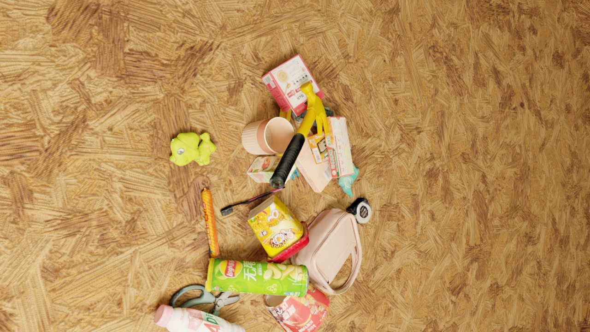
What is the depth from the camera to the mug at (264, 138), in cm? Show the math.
Opposite edges: (241, 134), (294, 134)
Physical span across the view ~ 12.4 cm
Span in the image = 294 - 241 = 53 px
Focal length ~ 420 px
Distance from the camera = focal length * physical span / span in the image = 420 * 12.4 / 53 = 98.3 cm
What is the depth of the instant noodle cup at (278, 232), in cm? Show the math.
Opposite edges: (260, 203), (295, 253)
Physical span across the view ~ 14.2 cm
Span in the image = sqrt((295 - 260)**2 + (253 - 203)**2) = 61 px
Distance from the camera = focal length * physical span / span in the image = 420 * 14.2 / 61 = 97.8 cm
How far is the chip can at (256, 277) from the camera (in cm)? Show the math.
Opposite edges: (207, 274), (308, 280)
Physical span across the view ~ 22.1 cm
Span in the image = sqrt((308 - 207)**2 + (280 - 274)**2) = 101 px
Distance from the camera = focal length * physical span / span in the image = 420 * 22.1 / 101 = 91.9 cm
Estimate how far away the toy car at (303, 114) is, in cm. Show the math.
Opposite edges: (295, 120), (333, 113)
Physical span across the view ~ 10.3 cm
Span in the image = sqrt((333 - 295)**2 + (120 - 113)**2) = 39 px
Distance from the camera = focal length * physical span / span in the image = 420 * 10.3 / 39 = 110.9 cm
